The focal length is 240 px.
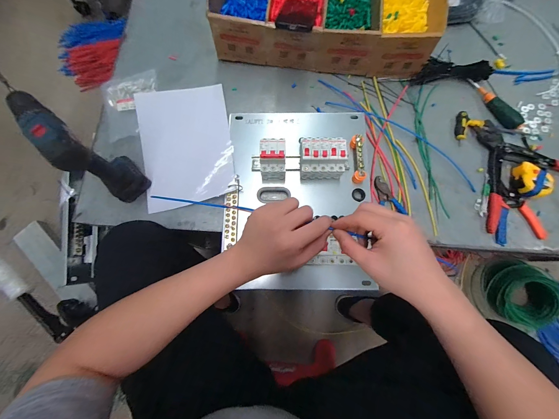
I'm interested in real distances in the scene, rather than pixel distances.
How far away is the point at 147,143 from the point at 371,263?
1.764ft

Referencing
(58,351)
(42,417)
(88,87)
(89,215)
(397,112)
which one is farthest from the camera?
(88,87)

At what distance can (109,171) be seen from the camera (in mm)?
463

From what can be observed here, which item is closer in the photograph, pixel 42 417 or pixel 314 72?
pixel 42 417

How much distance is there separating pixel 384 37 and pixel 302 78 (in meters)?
0.198

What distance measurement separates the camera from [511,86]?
0.633m

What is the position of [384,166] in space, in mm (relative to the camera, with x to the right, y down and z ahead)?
(245, -101, 554)

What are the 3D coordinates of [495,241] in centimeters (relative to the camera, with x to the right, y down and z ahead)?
(47.7, 7.0, 52.1)

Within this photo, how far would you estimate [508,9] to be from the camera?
2.236 ft

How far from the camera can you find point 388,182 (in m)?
0.547

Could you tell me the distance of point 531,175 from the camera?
0.522 meters

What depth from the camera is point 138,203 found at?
517mm

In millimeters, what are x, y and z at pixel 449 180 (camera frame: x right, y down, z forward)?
(396, -68, 550)

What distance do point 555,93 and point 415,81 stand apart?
0.376 m

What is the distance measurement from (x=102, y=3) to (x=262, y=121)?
1.316 metres

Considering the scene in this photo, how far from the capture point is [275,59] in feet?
1.977

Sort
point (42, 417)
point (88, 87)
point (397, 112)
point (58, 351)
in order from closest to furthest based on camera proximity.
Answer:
1. point (42, 417)
2. point (58, 351)
3. point (397, 112)
4. point (88, 87)

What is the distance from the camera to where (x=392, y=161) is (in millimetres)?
556

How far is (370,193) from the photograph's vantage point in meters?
0.525

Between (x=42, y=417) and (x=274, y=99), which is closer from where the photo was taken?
(x=42, y=417)

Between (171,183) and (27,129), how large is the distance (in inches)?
9.40

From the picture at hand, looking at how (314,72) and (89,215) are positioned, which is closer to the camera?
(89,215)

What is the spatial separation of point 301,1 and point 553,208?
779 millimetres
